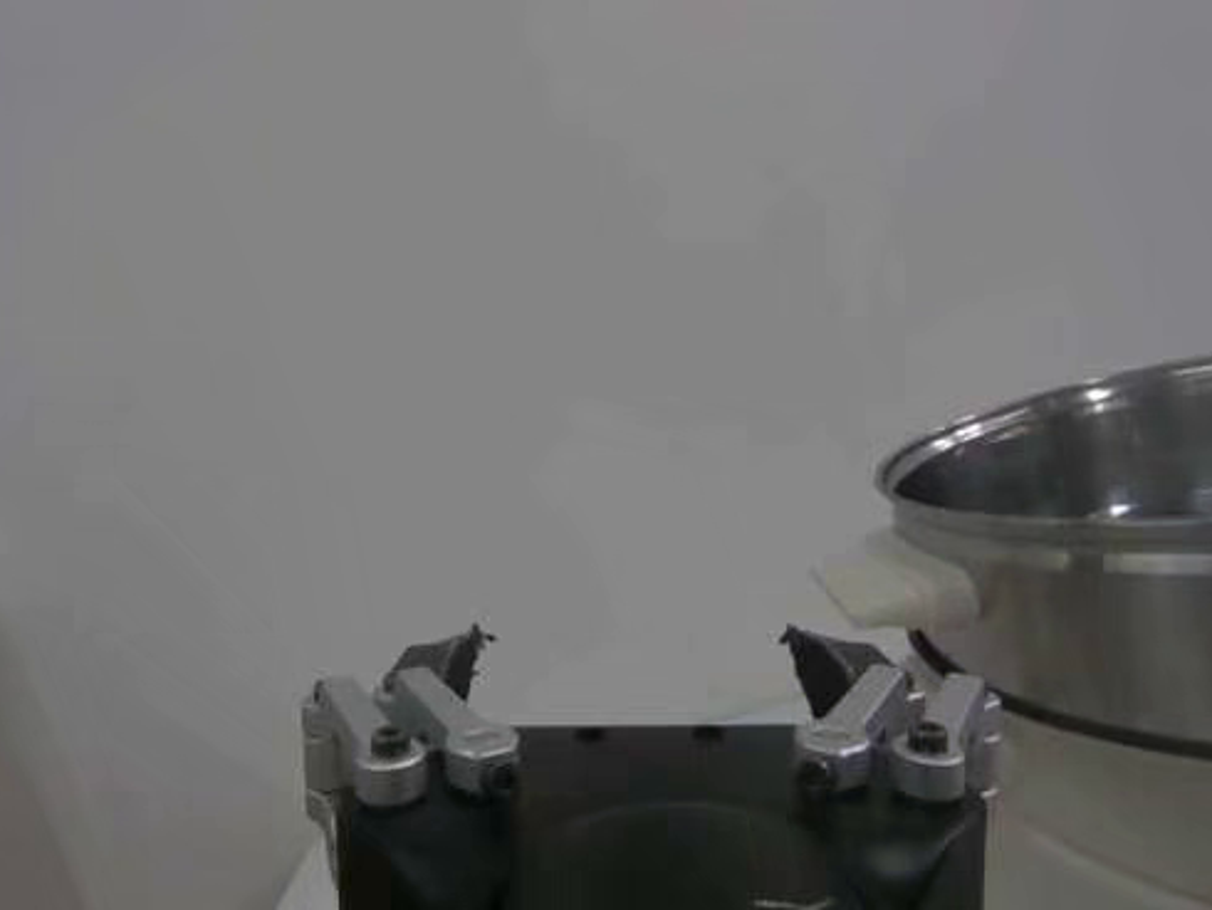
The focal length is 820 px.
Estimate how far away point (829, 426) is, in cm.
62.2
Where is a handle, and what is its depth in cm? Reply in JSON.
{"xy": [894, 587], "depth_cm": 31.7}
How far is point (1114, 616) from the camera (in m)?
0.252
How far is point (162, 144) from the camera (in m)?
0.559
